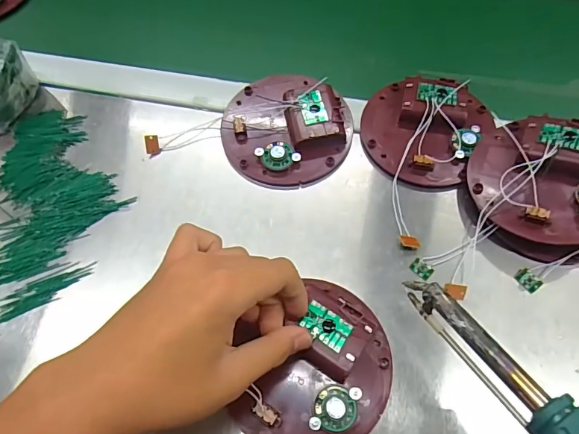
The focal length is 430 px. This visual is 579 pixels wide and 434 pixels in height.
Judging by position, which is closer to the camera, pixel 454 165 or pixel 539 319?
pixel 539 319

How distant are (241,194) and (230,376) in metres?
0.175

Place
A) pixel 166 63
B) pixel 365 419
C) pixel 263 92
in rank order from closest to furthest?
pixel 365 419
pixel 263 92
pixel 166 63

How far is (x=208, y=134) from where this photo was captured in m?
0.404

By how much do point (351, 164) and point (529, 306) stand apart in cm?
18.3

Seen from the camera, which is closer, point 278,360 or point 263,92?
point 278,360

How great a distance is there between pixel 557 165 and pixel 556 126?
0.038m

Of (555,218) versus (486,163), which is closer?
(555,218)

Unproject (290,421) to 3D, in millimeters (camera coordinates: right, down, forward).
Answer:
(1, 141, 294)

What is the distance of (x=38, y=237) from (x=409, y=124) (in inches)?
13.53

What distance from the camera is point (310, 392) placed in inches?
11.84

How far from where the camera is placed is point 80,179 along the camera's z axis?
38.9 centimetres

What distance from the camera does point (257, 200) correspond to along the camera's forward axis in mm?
373

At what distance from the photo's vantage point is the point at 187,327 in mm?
217

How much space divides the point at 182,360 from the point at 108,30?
1.211 meters

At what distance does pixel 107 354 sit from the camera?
0.216 meters

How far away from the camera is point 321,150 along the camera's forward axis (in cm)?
38.8

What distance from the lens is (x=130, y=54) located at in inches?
49.09

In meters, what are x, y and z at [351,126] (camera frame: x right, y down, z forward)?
(0.059, -0.085, 0.402)

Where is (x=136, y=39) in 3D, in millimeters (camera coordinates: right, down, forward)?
(-443, -514, 1235)

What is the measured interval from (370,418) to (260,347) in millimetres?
102

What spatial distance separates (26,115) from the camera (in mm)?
428

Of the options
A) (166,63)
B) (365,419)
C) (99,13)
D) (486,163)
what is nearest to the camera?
(365,419)
